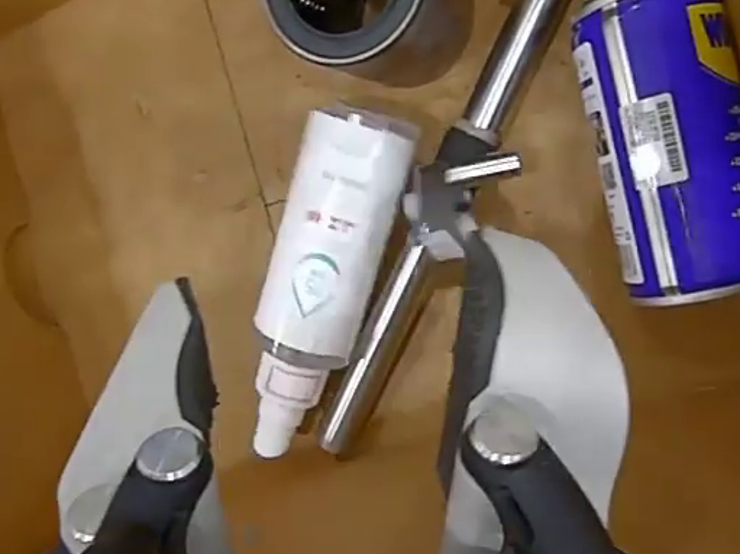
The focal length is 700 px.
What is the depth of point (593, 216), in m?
0.249
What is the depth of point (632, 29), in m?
0.199
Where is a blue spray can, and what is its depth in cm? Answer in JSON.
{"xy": [679, 138], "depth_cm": 20.0}
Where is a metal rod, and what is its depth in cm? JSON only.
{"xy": [516, 20], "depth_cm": 23.8}
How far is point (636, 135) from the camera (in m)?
0.205
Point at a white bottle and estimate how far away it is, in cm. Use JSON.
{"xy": [328, 239], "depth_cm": 23.6}
